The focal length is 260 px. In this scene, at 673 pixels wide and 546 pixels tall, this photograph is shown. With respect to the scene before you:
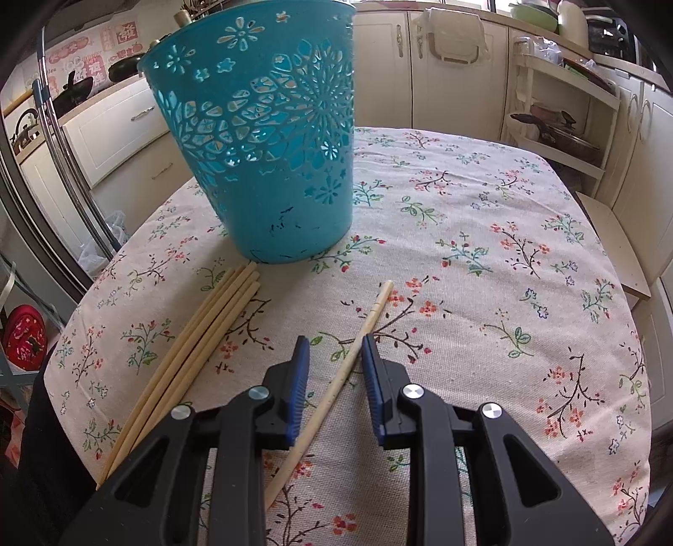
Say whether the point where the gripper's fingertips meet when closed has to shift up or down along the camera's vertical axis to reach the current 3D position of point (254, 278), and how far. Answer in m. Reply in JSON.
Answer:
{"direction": "up", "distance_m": 0.038}

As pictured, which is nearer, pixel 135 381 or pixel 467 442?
pixel 467 442

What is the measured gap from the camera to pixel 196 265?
0.619 feet

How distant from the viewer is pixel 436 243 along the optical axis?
17.2cm

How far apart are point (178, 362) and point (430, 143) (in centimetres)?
35.2

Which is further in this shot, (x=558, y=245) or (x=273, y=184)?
(x=558, y=245)

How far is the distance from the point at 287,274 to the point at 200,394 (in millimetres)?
94

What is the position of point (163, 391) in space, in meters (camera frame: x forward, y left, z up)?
(0.116, 0.101, -0.064)

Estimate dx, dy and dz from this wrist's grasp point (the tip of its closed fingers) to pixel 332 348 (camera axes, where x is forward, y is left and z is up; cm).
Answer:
(0.3, 0.3, 0.2)

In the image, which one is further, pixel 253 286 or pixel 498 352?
pixel 253 286

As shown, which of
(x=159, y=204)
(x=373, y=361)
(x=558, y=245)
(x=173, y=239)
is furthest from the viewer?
(x=159, y=204)

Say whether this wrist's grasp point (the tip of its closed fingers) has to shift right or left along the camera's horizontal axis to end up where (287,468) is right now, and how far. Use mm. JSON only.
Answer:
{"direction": "left", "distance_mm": 23}

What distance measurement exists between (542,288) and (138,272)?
1.089 ft

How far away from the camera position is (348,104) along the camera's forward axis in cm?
12.3

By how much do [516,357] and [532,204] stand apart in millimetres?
170

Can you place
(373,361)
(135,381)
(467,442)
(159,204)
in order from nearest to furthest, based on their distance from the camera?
(467,442) → (373,361) → (135,381) → (159,204)

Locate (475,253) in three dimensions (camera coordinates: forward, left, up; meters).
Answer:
(0.162, -0.097, 0.019)

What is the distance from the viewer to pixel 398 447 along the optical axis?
0.219 feet

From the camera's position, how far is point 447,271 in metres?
0.155

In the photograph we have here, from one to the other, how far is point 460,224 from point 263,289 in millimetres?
154

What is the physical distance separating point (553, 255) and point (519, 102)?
2.656 ft

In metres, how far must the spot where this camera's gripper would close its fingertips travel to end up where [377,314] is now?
0.030

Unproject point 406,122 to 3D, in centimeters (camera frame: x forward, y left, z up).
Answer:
(87.9, -28.5, 64.4)

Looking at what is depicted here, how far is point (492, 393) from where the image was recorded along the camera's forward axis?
100 millimetres

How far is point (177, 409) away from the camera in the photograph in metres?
0.063

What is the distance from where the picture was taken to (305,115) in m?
0.105

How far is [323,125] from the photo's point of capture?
116 millimetres
